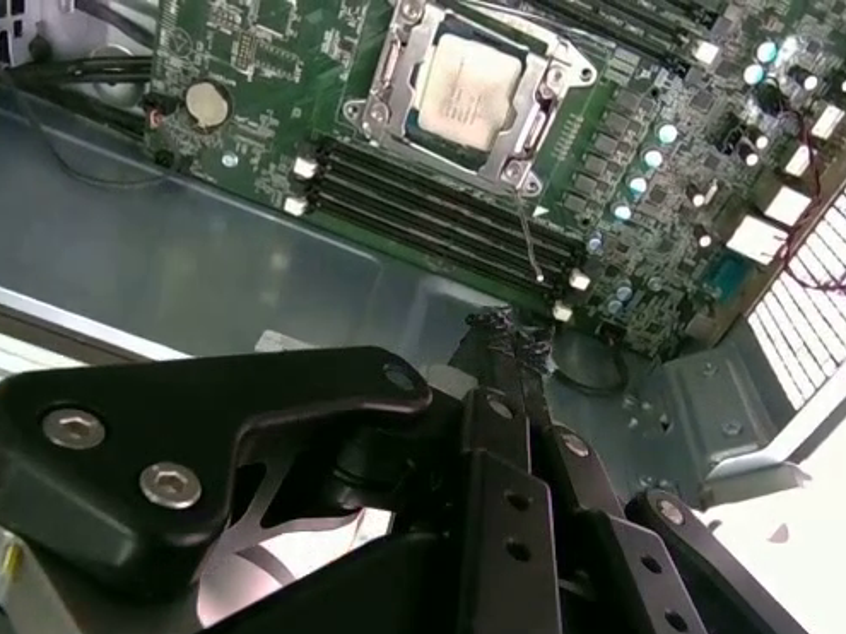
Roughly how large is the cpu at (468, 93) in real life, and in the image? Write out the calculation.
Actual size ≈ 3.9 cm
Edges: (428, 77), (509, 109)
Size in the image = √((509 − 428)² + (109 − 77)²) = 87 px
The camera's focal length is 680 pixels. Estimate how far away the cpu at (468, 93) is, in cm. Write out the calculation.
Depth = focal length × actual size / size in the image = 680 × 3.9 / 87 = 30.5 cm
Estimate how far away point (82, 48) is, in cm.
33.3
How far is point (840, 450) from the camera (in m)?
0.247
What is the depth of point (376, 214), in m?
0.350
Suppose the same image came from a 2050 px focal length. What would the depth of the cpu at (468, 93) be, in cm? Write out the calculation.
Depth = focal length × actual size / size in the image = 2050 × 3.9 / 87 = 91.9 cm
